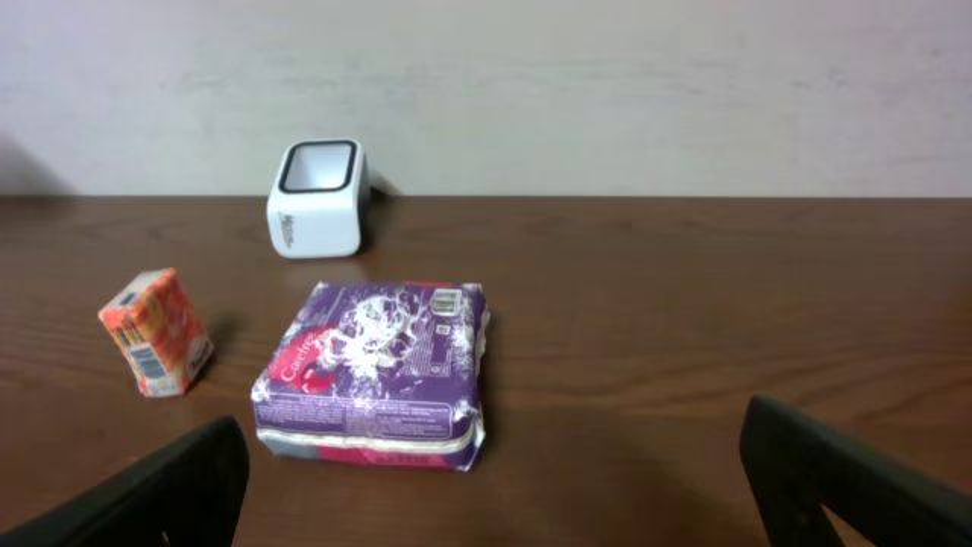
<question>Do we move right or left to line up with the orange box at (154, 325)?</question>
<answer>Left.</answer>
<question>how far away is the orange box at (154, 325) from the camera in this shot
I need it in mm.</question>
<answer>Roughly 308 mm.</answer>
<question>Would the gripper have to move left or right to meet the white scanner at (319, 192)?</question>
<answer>Left.</answer>
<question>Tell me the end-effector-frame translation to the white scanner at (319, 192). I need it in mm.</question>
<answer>156 mm left, 53 mm down, 381 mm forward.</answer>
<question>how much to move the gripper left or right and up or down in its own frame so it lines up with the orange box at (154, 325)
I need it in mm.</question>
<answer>208 mm left, 88 mm down.</answer>
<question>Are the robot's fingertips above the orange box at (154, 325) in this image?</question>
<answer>No.</answer>
